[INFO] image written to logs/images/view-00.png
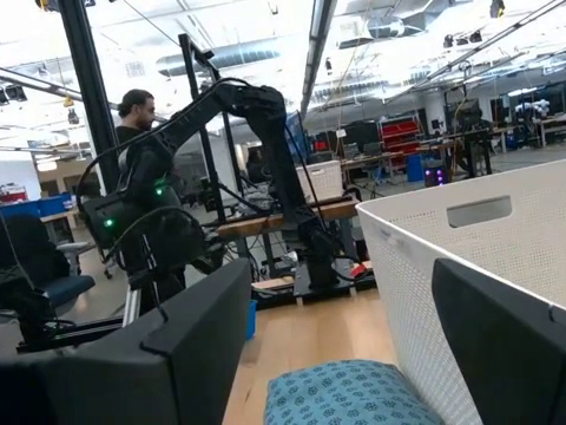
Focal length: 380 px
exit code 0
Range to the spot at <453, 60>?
5.249 m or so.

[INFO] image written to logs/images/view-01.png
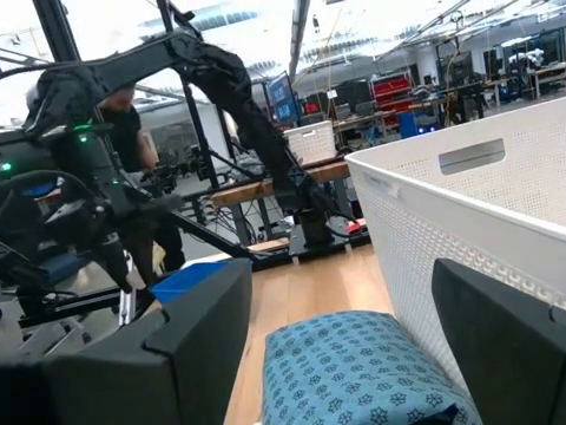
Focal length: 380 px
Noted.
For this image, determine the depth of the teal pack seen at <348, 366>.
I'd estimate 0.269 m.

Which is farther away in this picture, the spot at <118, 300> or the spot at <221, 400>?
I think the spot at <118, 300>.

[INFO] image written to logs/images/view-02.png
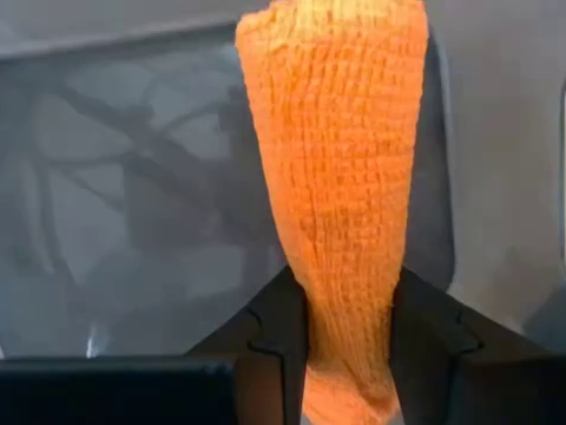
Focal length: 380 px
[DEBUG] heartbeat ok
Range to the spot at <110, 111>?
0.132 m or so.

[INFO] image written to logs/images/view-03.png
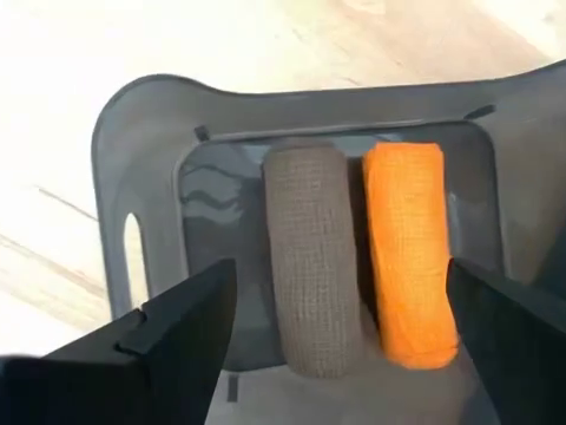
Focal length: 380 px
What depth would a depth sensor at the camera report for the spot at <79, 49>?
Approximately 0.188 m.

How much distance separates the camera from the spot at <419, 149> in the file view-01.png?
It's 0.413 m away.

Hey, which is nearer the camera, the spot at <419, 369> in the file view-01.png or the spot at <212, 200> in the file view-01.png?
The spot at <419, 369> in the file view-01.png, by the look of it.

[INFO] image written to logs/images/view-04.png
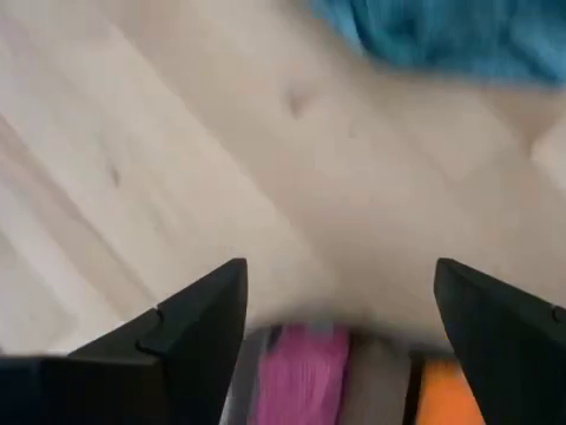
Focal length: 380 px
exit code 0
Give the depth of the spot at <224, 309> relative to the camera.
About 0.085 m.

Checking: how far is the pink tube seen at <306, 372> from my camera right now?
It's 0.216 m away.

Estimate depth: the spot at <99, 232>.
Close to 0.247 m.

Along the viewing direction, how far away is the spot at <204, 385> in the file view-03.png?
About 0.084 m.

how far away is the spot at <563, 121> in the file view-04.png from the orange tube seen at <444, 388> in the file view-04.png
It's about 0.180 m.

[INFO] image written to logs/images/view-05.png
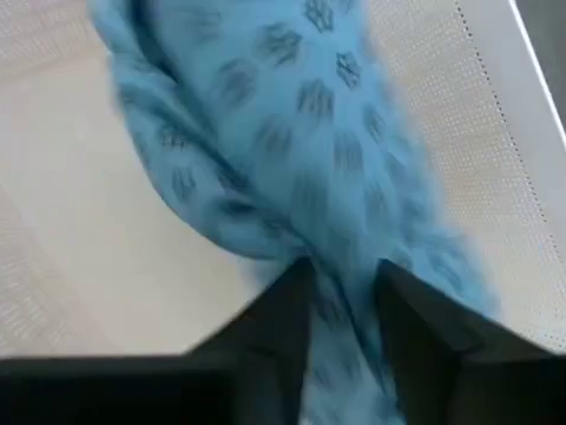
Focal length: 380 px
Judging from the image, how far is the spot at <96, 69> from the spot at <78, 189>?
Somewhere around 0.096 m.

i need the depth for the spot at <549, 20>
Roughly 1.423 m from the viewpoint.

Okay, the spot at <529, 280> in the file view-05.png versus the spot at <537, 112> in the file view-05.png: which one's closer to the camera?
The nearer one is the spot at <537, 112> in the file view-05.png.

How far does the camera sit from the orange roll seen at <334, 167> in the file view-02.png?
0.081 m, roughly.

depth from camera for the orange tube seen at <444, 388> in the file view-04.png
Depth: 0.211 m.

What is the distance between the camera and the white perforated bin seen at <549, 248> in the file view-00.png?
Roughly 0.426 m from the viewpoint.

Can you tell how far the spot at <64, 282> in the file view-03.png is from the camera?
About 0.192 m.

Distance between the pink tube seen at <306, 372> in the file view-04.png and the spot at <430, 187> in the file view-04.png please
Roughly 0.132 m.

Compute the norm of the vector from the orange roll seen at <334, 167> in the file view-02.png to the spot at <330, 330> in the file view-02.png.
That's roughly 0.037 m.

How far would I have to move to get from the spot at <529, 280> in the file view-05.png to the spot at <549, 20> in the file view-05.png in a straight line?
About 1.689 m, straight-line.

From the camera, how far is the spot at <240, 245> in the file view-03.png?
Roughly 0.198 m from the viewpoint.

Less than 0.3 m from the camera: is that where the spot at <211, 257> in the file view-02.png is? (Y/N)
Y

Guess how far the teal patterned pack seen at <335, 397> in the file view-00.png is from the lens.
That's 0.314 m.

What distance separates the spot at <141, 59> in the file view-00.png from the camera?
Estimated at 4.626 m.

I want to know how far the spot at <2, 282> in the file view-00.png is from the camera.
Close to 0.785 m.

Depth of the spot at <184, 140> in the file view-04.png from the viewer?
Roughly 0.247 m.

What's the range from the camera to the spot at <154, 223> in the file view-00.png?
The depth is 0.571 m.

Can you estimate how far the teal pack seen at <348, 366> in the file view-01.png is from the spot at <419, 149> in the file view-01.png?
Best guess: 0.252 m.

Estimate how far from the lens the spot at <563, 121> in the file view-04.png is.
Approximately 0.228 m.

